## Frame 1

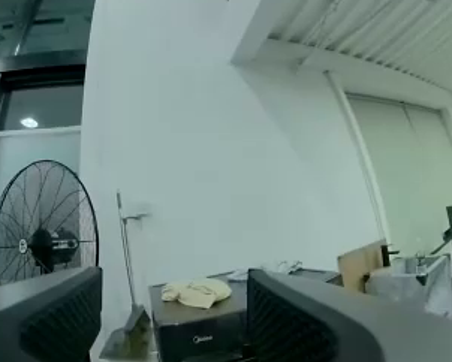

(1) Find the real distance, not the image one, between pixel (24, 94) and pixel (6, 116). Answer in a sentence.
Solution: Measured in 3D, the distance from pixel (24, 94) to pixel (6, 116) is 0.26 metres.
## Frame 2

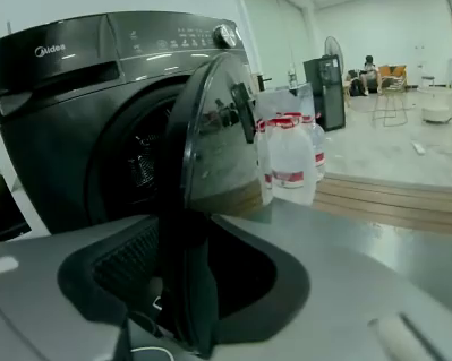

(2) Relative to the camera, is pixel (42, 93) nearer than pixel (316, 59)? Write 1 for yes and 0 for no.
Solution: 1
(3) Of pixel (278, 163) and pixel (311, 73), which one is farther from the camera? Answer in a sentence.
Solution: Comparing how far pixel (311, 73) and pixel (278, 163) are from the camera, the farther is pixel (311, 73).
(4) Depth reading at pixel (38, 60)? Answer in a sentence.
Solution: Pixel (38, 60) sits 0.10 metres from the camera.
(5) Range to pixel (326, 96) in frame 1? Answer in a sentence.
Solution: The range from the camera to pixel (326, 96) in frame 1 is 2.08 metres.
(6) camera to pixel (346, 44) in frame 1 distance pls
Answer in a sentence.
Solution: The depth of pixel (346, 44) in frame 1 is 2.10 metres.
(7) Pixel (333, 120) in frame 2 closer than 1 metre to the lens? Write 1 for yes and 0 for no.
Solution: 0
